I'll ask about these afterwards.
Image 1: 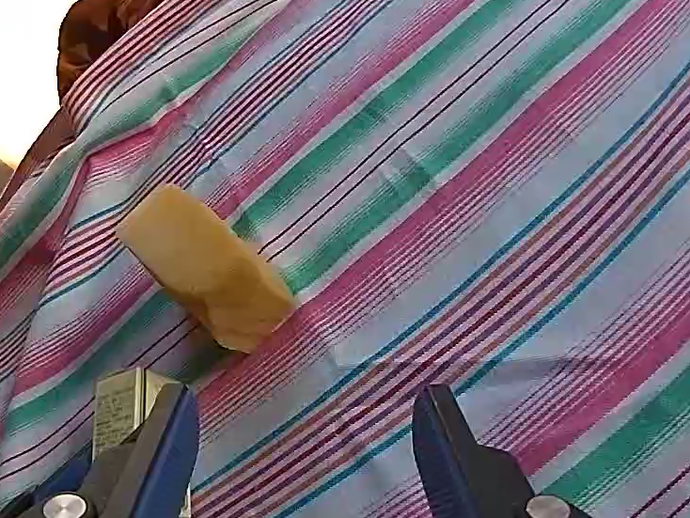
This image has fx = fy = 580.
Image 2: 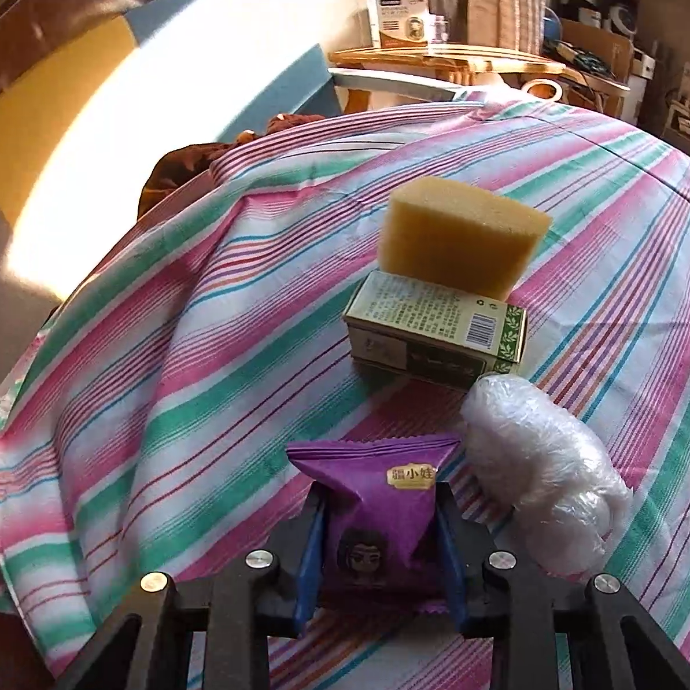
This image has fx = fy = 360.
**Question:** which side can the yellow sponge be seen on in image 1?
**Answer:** Left.

